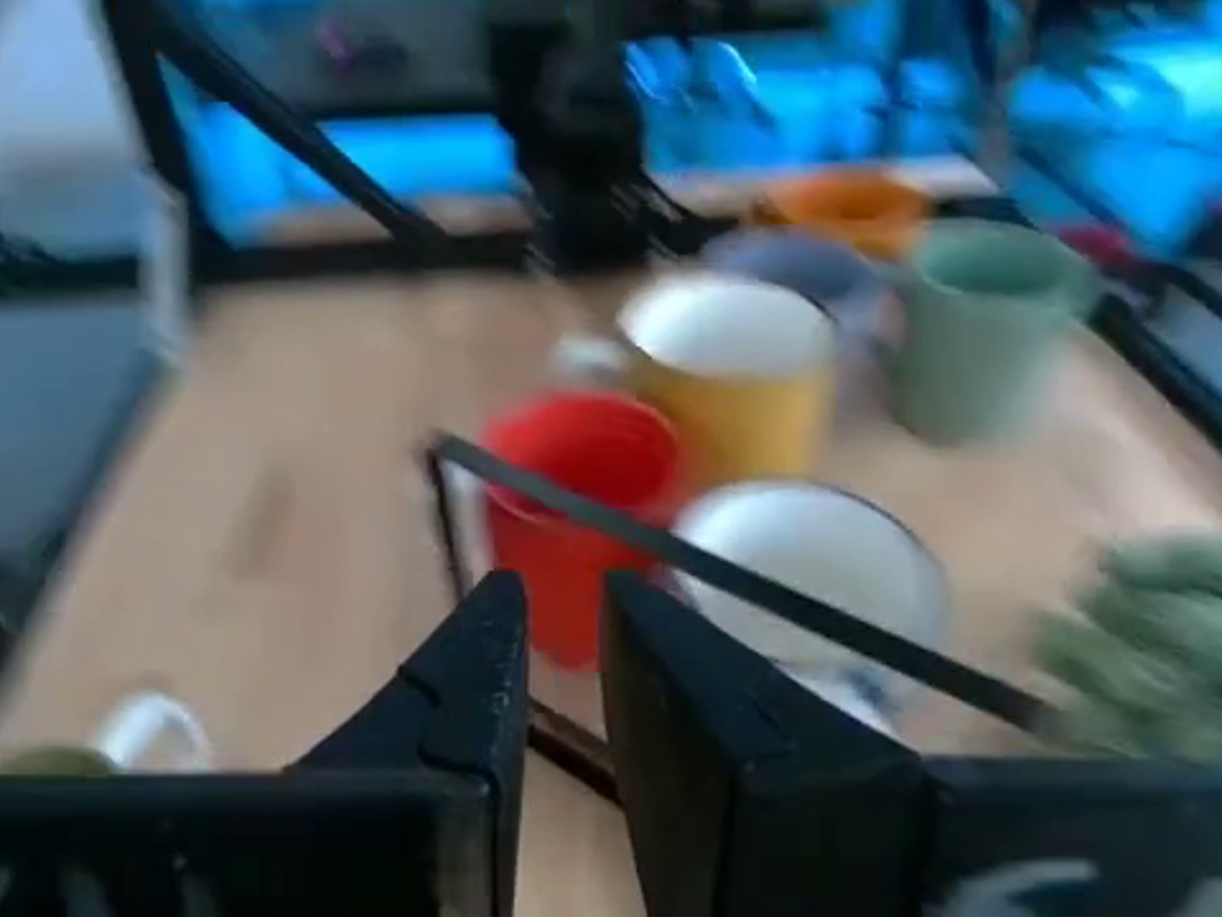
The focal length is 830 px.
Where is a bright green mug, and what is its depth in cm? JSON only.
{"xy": [973, 317], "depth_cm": 41.6}
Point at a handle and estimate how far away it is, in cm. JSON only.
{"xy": [148, 714], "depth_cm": 34.1}
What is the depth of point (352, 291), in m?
0.755
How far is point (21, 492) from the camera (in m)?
1.869
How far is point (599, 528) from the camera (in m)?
0.256
